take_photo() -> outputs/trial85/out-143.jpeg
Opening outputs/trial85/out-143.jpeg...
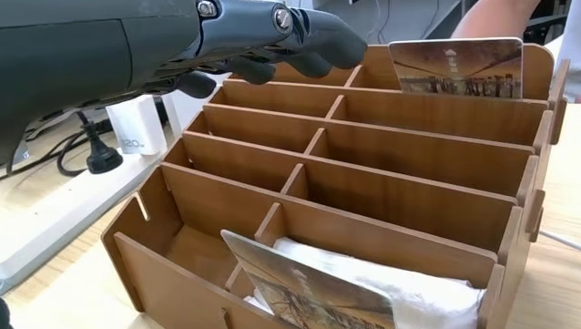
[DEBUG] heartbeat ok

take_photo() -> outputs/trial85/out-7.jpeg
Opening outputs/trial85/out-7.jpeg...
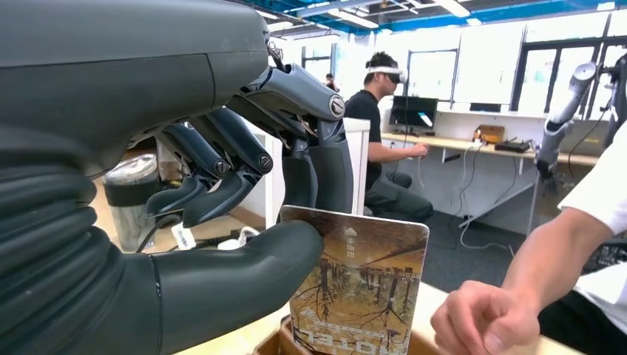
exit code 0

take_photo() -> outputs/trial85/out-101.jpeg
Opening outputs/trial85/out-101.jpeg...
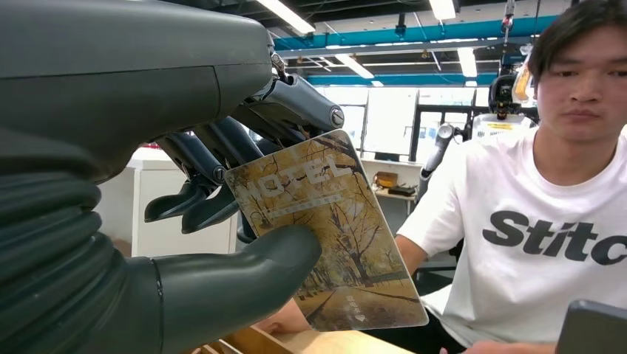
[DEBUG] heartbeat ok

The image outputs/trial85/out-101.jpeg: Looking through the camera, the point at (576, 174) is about 579 mm away.
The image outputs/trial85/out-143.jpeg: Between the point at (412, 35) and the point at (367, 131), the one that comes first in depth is the point at (367, 131).
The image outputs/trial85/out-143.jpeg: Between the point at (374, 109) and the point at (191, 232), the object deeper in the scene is the point at (191, 232).
